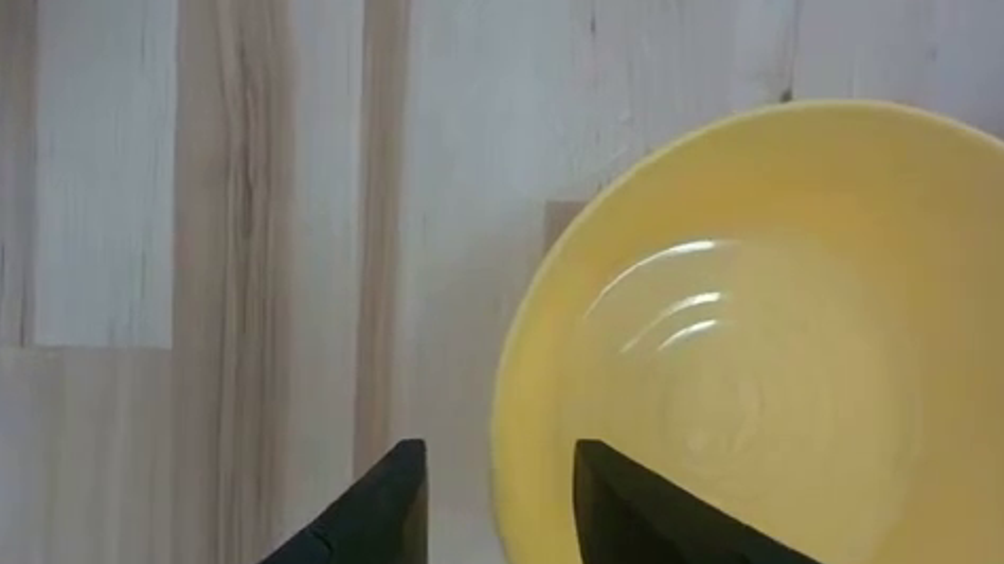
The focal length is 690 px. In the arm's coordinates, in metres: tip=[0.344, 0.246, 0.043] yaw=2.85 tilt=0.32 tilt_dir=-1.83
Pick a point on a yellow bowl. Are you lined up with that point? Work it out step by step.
Yellow bowl: pixel (810, 321)
Going straight down, the gripper lands at: (498, 454)
Gap right in the picture: about 0.077 m
Gap up in the picture: about 0.022 m
Picture right, in the arm's axes = (cos(yaw), sin(yaw)) = (cos(2.85), sin(2.85)) = (-0.958, 0.287)
Picture up, in the arm's axes = (-sin(yaw), cos(yaw)) = (-0.287, -0.958)
Move = gap right * picture right + gap up * picture up = 0.077 * (-0.958, 0.287) + 0.022 * (-0.287, -0.958) = (-0.080, 0.001) m
Target = tip + move = (0.344, 0.246) + (-0.080, 0.001) = (0.264, 0.247) m
Length of the move = sqrt((-0.080)^2 + 0.001^2) = 0.080 m
Lined up (within 0.02 m)? 0.080 >= 0.02, so no
